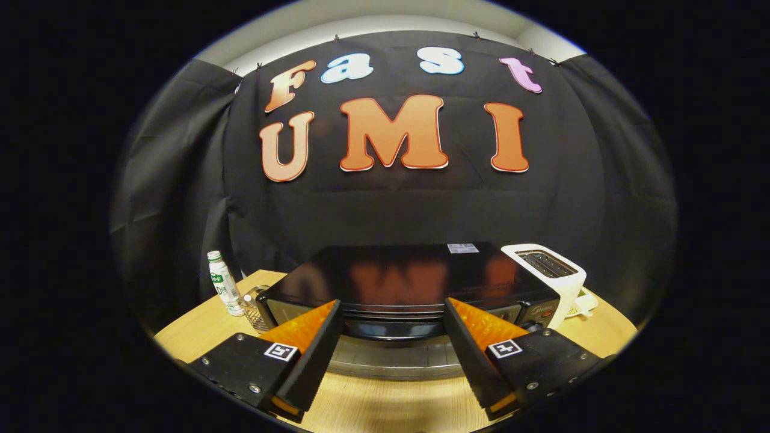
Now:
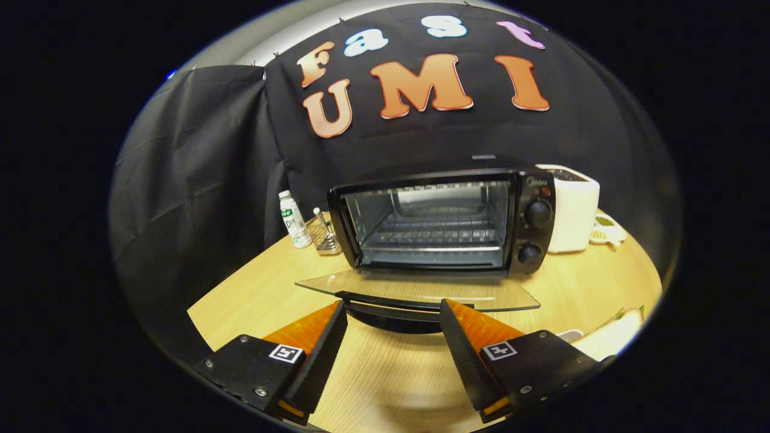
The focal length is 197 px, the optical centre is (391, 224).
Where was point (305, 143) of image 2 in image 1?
[253, 182]
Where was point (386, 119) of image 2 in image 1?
[344, 172]
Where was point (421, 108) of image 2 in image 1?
[387, 163]
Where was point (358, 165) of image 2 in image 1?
[304, 221]
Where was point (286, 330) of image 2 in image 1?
on the gripper
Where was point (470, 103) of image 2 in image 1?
[444, 163]
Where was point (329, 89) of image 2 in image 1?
[291, 121]
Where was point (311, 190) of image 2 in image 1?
[253, 239]
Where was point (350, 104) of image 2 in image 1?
[308, 145]
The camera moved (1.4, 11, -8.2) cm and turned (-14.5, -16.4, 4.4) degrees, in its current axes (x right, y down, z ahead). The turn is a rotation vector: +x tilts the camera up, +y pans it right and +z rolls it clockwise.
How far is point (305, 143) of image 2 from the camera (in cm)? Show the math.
Match in image 1: (253, 182)
Lens distortion: too large to triangulate
Depth by eye ≈ 78.4 cm
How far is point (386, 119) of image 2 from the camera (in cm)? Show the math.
Match in image 1: (344, 172)
Lens distortion: too large to triangulate
Depth by eye ≈ 62.7 cm
